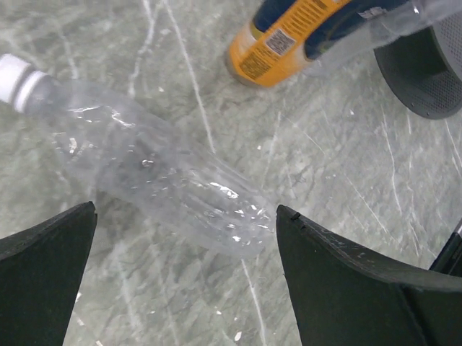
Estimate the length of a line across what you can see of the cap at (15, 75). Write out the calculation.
Actual span ≈ 3.0 cm
Edges: (1, 100), (25, 61)
Span in the image = √((25 - 1)² + (100 - 61)²) = 46 px
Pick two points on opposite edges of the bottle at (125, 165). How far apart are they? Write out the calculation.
Actual span ≈ 7.5 cm
Edges: (110, 193), (152, 115)
Span in the image = √((152 - 110)² + (193 - 115)²) = 89 px
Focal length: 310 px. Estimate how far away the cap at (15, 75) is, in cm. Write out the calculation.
Distance = focal length × actual span / span in the image = 310 × 3.0 / 46 = 20.2 cm
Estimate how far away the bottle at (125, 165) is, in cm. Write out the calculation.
Distance = focal length × actual span / span in the image = 310 × 7.5 / 89 = 26.1 cm
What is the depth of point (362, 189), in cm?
34.6
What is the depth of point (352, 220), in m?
0.335
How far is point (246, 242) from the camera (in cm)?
28.5
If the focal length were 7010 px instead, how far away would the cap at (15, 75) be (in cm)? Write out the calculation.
Distance = focal length × actual span / span in the image = 7010 × 3.0 / 46 = 457.2 cm
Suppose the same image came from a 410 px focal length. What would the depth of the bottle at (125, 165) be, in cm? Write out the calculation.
Distance = focal length × actual span / span in the image = 410 × 7.5 / 89 = 34.6 cm
